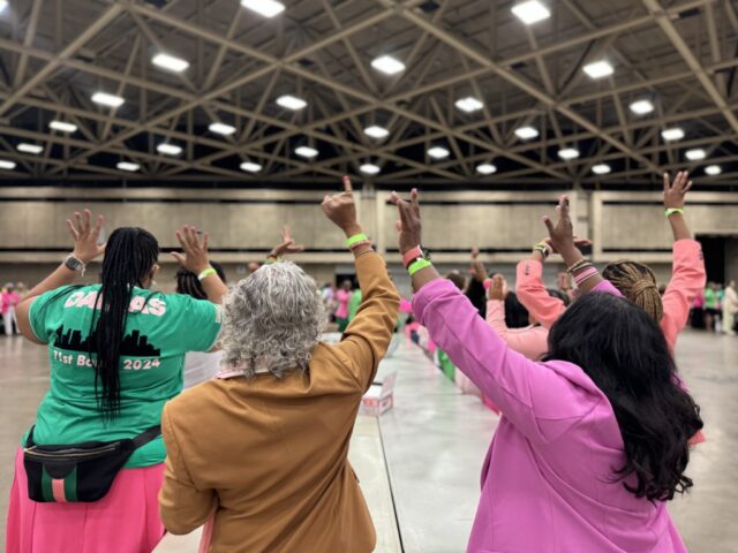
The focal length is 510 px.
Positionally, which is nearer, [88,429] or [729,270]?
[88,429]

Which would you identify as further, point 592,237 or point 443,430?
point 592,237

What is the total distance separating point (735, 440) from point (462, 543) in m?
3.92

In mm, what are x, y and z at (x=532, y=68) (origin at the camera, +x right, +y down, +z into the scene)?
(4277, -5456, 13484)

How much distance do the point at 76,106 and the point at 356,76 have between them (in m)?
8.49

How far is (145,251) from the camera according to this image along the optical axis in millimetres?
1933

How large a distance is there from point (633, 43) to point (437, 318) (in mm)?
13279

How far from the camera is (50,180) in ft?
70.6

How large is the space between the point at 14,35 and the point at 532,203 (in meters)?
18.9

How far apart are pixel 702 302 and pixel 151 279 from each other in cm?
2110

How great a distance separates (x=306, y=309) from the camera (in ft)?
4.40

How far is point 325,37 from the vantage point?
979 centimetres

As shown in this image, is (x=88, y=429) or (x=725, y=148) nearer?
(x=88, y=429)

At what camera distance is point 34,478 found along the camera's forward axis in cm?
169

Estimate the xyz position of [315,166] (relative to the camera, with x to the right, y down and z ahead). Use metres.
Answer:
(-2.10, -4.32, 20.16)

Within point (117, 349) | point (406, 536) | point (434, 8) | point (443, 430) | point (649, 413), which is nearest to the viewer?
point (649, 413)

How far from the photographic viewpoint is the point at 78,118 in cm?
1692

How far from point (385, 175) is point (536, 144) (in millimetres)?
7082

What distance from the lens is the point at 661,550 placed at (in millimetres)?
1270

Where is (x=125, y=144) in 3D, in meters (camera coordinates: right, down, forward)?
(-8.90, -4.82, 18.77)

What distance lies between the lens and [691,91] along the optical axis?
1252 cm

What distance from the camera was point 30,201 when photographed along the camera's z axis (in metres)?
21.2

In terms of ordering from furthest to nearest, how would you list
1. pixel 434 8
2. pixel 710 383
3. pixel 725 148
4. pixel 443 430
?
pixel 725 148, pixel 434 8, pixel 710 383, pixel 443 430
